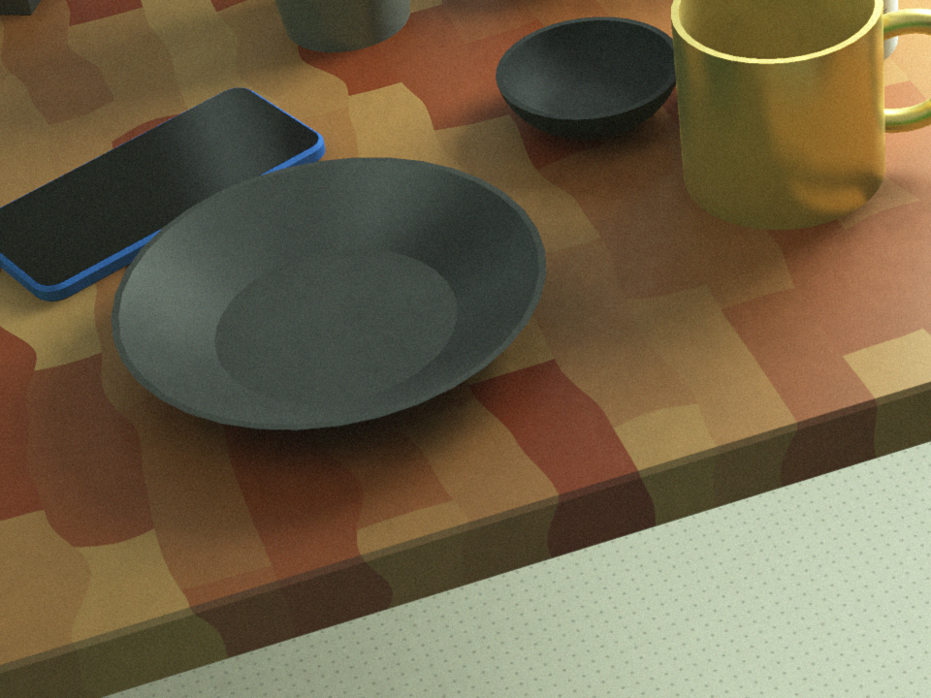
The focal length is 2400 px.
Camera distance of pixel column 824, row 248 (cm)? 96.2 cm
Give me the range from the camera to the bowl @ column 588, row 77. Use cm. 107.1 cm
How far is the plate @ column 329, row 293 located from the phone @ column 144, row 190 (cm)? 11.6 cm
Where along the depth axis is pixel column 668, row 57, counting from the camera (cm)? 104.8 cm
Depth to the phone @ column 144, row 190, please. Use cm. 103.9 cm
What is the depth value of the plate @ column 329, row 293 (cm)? 97.3 cm
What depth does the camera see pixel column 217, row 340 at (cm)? 95.8 cm
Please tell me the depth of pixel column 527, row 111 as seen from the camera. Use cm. 102.1 cm
